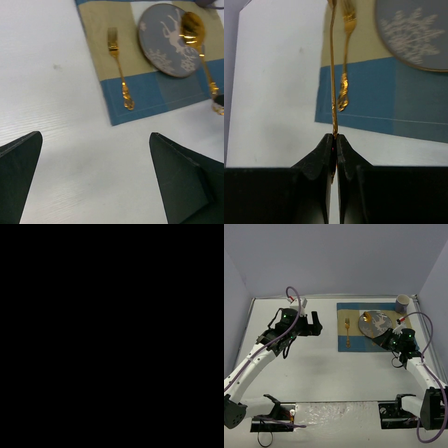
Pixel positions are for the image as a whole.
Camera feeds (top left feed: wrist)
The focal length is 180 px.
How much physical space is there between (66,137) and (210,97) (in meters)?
0.419

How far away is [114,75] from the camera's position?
43.9cm

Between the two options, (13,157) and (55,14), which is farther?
(55,14)

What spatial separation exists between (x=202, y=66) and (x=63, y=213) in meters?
0.530

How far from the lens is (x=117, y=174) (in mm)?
404

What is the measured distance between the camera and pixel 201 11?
0.579m

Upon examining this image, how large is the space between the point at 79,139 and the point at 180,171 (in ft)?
1.030

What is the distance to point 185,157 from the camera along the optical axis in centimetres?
9.2

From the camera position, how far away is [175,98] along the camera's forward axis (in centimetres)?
49.1

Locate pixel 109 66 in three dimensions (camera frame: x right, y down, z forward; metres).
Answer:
(-0.007, -0.108, 0.438)

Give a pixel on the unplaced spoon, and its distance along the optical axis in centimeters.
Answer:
[192, 27], 53.1 centimeters

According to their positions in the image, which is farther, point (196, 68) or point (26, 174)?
point (196, 68)

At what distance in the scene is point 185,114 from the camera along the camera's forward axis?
0.495m

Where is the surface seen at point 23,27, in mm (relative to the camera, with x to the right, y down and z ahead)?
(-192, -182, 384)

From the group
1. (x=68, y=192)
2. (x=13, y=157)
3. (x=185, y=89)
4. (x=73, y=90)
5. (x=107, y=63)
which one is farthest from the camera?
(x=185, y=89)

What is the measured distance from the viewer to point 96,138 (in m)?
0.400

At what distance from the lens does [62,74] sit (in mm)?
397

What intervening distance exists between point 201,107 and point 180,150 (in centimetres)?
46.7
